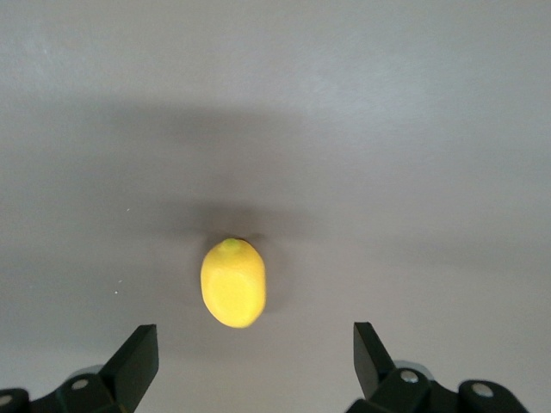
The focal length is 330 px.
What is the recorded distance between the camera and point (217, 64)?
288 millimetres

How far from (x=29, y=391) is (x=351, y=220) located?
43.0 centimetres

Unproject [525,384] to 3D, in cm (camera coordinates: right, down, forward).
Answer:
(28.1, 20.0, 37.5)

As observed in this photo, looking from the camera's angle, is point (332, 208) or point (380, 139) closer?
point (380, 139)

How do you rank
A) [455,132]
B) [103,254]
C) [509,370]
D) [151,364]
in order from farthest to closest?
1. [509,370]
2. [103,254]
3. [455,132]
4. [151,364]

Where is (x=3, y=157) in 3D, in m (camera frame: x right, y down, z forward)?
(-0.263, -0.049, 0.316)

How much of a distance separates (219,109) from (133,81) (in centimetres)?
8.0

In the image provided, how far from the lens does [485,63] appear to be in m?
0.28

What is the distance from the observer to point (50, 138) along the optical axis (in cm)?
31.0

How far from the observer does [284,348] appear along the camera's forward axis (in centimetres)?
37.0

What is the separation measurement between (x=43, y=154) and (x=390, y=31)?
1.095 feet

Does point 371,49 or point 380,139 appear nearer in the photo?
point 371,49

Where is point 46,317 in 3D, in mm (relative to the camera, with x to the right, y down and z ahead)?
(-257, 121, 366)

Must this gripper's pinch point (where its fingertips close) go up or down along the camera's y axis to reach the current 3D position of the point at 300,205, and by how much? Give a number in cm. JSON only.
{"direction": "up", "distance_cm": 6.2}

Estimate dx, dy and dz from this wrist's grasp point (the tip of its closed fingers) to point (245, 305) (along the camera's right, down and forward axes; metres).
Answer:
(-0.018, 0.027, 0.134)

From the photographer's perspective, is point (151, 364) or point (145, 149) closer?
point (151, 364)

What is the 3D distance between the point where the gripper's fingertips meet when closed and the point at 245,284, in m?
0.13

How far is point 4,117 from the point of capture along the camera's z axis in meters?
0.30

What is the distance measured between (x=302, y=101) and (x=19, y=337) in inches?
15.98

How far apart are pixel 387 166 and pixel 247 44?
0.542ft

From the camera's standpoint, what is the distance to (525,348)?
0.36m

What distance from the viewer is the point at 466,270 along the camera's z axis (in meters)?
0.34

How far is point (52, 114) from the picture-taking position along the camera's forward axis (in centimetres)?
30.3

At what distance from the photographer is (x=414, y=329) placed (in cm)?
35.9

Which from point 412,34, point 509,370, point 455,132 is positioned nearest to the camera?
point 412,34

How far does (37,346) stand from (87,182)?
212 millimetres

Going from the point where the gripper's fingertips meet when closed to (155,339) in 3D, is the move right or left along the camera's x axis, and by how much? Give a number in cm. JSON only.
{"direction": "left", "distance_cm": 4.4}
